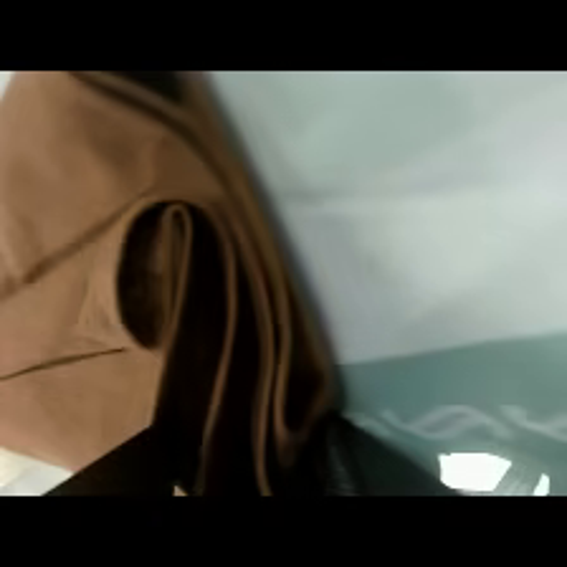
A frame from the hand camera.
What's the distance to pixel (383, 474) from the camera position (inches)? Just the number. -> 5.7
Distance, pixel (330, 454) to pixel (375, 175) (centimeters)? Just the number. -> 8.1
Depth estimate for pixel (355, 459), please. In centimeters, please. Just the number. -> 15.7
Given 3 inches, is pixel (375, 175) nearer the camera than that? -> No
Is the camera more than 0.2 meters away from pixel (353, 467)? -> No
